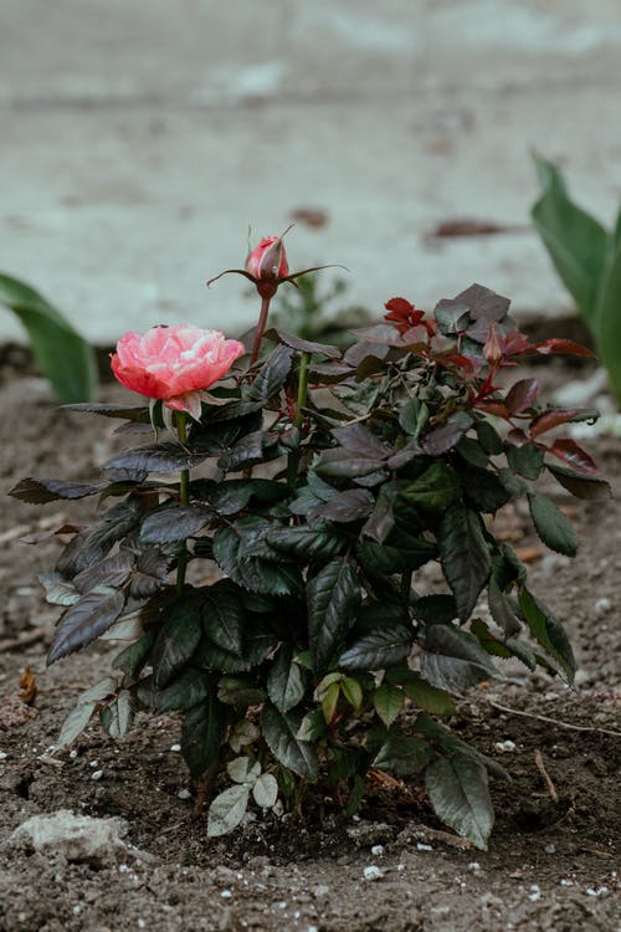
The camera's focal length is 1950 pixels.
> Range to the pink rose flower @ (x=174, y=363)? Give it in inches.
33.3
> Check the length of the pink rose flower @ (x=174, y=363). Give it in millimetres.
58
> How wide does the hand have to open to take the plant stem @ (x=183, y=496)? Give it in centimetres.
0.4
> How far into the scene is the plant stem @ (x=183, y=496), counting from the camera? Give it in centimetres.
88.3
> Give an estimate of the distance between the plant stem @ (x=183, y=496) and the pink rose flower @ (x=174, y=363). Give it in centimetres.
7.0
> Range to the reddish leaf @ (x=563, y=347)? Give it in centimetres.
86.2
